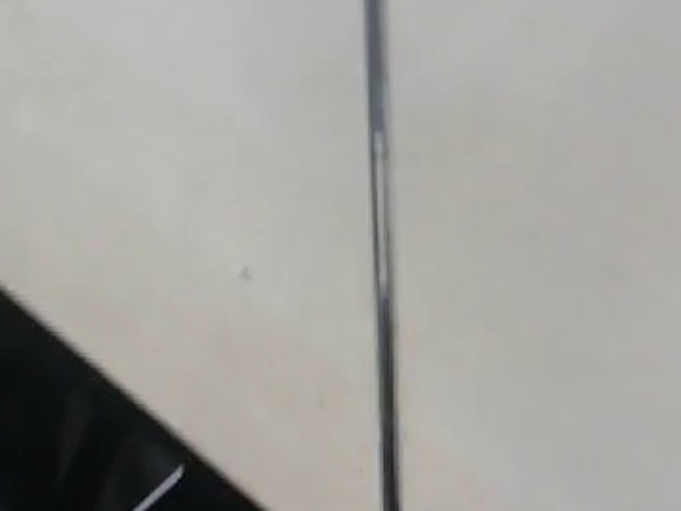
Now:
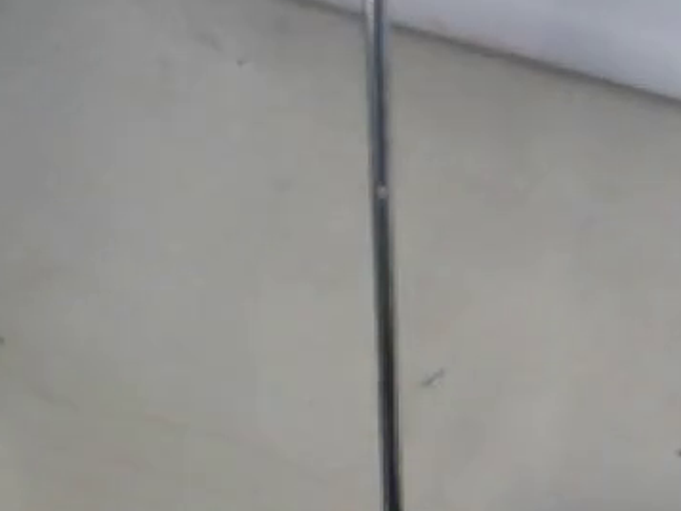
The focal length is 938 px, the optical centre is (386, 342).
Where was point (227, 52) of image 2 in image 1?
out of view
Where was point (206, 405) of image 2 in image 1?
[647, 31]
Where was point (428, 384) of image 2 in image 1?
out of view
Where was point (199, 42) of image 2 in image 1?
out of view
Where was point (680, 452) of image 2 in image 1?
out of view
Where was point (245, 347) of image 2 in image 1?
out of view
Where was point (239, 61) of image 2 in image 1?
out of view
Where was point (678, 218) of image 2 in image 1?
out of view
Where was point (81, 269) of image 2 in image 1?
out of view
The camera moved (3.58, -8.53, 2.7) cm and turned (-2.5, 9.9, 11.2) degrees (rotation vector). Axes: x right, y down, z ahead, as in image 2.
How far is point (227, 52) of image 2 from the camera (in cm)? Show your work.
Match in image 1: out of view, so can't triangulate
Estimated depth ≈ 14.4 cm
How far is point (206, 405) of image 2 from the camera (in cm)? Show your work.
Match in image 1: (647, 31)
Lens distortion: small
Without the rotation = (647, 31) rotated by (2.5, -9.9, -11.2) degrees = (415, -35)
Parallax in y = -35 - 405 = -440 px
Pixels from centre = -35 - 342 = -377 px
Depth = (focal length * move down - pixels from centre * move ahead) / parallax = (938 * (-8.53) - (-377) * 2.7) / (-440) = (-8001.14 - (-1017.9)) / (-440) = -6983.24 / (-440) = 15.9 cm
